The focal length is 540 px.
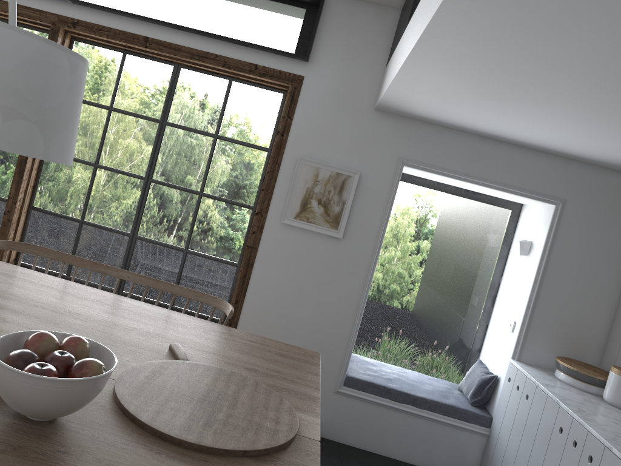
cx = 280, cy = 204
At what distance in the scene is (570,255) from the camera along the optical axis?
3590mm

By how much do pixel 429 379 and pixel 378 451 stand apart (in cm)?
73

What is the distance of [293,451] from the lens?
1.56 m

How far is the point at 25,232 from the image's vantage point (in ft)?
13.2

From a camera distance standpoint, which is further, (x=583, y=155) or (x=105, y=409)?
(x=583, y=155)

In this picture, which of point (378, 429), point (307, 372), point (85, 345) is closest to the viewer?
point (85, 345)

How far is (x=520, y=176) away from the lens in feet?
11.8

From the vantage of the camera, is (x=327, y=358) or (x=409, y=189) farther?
(x=409, y=189)

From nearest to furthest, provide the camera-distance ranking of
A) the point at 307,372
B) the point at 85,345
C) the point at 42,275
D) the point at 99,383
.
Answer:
the point at 99,383, the point at 85,345, the point at 307,372, the point at 42,275

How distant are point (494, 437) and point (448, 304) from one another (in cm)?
103

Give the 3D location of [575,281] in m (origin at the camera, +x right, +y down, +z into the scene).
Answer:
(1.98, 0.52, 3.59)

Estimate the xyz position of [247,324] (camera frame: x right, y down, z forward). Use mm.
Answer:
(-225, 843, 3765)

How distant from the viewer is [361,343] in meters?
4.30

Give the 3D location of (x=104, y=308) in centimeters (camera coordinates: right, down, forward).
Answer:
(-78, 47, 239)

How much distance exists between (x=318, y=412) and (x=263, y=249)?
193 cm

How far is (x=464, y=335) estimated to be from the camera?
4240 millimetres

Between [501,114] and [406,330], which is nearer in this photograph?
[501,114]

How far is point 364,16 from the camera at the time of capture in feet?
12.0

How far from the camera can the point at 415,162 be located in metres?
3.65

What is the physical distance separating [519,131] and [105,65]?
9.44 feet

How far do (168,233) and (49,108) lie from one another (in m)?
2.67

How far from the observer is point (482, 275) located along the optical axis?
4.22m

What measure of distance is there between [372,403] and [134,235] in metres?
2.08
